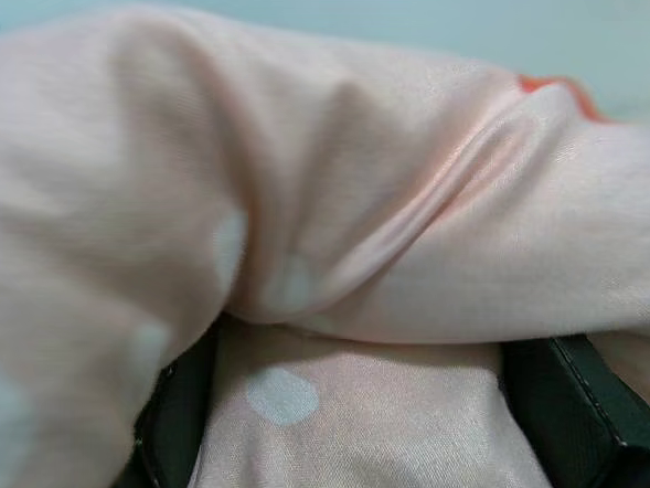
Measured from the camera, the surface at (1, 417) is 6.7 cm away.
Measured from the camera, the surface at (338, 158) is 6.8 cm away.
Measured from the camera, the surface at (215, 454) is 8.1 cm away.
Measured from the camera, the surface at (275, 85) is 6.4 cm away.
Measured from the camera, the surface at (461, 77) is 7.7 cm away.
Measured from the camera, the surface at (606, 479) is 6.5 cm away.
